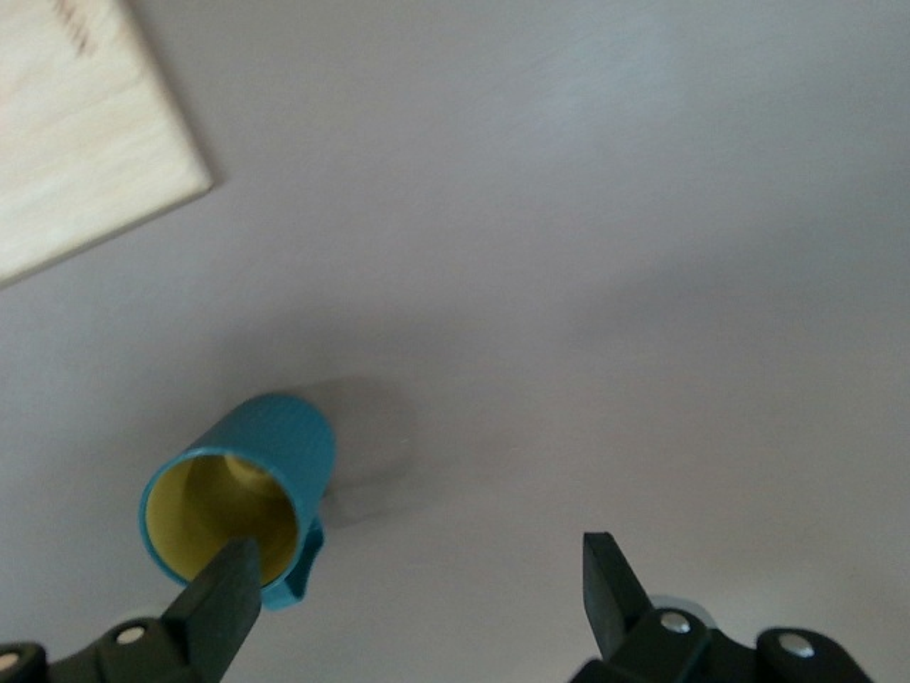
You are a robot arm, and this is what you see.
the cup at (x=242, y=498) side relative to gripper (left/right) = Left.
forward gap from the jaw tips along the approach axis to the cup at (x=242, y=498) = 17.4 cm.
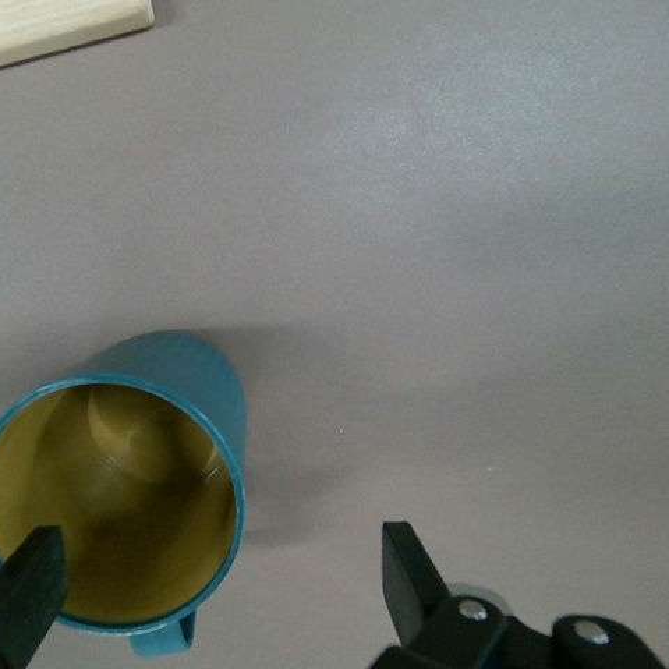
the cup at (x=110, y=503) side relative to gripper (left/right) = Left.
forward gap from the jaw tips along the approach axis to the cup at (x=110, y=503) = 6.0 cm.
